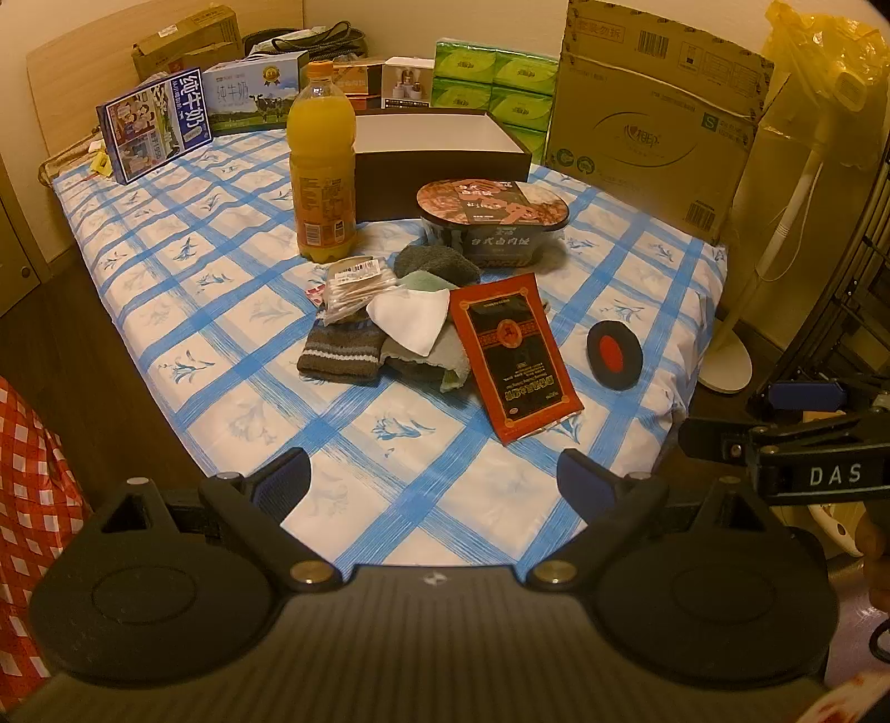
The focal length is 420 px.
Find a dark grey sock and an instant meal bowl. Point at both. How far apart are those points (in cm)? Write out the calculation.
Dark grey sock: at (436, 265), depth ≈ 46.8 cm
Instant meal bowl: at (492, 220), depth ≈ 49.6 cm
Gap across the image ≈ 9.5 cm
Depth gap = 49.6 - 46.8 = 2.8 cm
Total distance = √(gap across the image² + depth gap²) = √(9.5² + 2.8²) = 9.9 cm
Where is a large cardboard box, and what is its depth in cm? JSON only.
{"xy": [662, 117], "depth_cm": 58.7}
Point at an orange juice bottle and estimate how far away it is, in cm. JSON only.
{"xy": [322, 162], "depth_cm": 45.7}
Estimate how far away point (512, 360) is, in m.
0.418
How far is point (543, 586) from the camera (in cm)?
5.5
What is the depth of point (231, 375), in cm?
42.1
